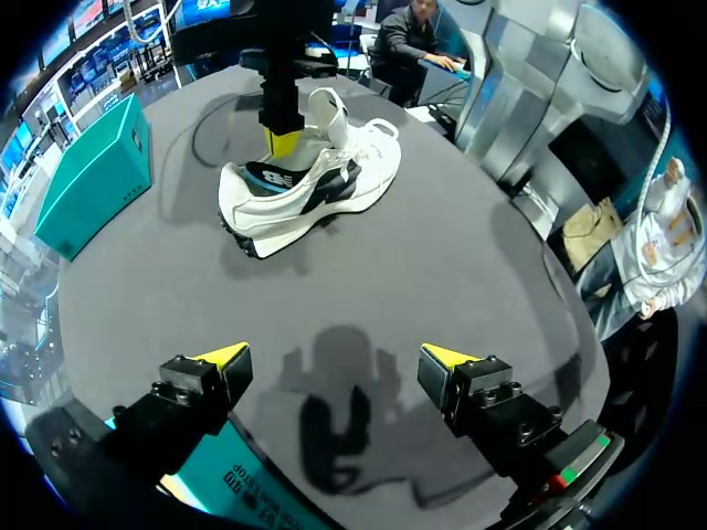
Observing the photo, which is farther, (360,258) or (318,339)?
(360,258)

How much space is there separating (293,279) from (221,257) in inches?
4.28

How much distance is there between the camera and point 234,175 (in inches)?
8.23

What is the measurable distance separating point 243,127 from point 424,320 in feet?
1.671

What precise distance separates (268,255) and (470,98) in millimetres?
840

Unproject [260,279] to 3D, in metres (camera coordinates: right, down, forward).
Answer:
(-0.109, 0.020, 0.282)

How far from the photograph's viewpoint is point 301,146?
0.895 feet

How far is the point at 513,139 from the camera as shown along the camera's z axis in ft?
1.707

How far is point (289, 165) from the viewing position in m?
0.283

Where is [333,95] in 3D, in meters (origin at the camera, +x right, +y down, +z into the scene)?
(-0.014, -0.173, 0.194)

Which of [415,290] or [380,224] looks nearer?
[415,290]

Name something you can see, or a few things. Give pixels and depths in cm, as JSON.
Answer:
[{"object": "shoe", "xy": [315, 188], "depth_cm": 25.2}]

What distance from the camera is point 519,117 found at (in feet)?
1.445

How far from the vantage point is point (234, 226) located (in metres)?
0.237

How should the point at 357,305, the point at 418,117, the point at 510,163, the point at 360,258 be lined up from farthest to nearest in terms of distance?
the point at 418,117
the point at 510,163
the point at 360,258
the point at 357,305

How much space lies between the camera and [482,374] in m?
0.064

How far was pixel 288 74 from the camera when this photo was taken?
12.8cm

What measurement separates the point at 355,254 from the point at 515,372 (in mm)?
304
